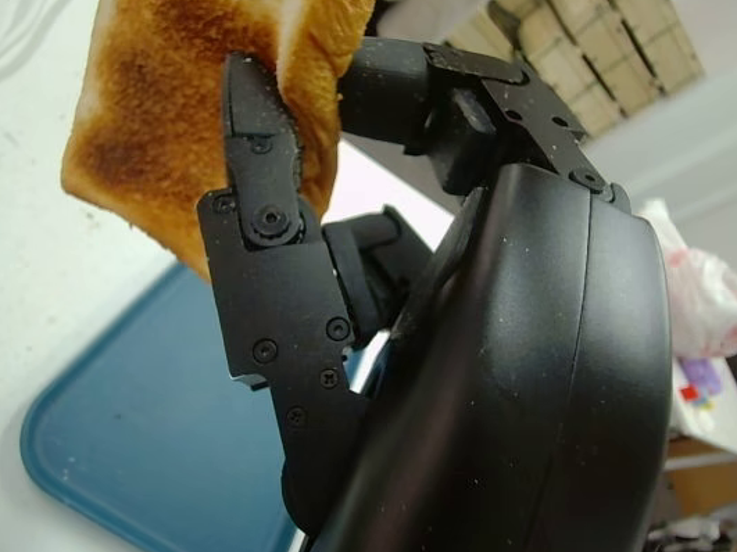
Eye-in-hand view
the point at (698, 364) z-depth:
1.26 metres
the point at (78, 272) camera distance:
0.25 metres
camera-to-point at (732, 235) distance:
2.93 metres
camera depth of the point at (525, 4):
2.29 metres
nearer of the point at (222, 499) and the point at (633, 101):
the point at (222, 499)
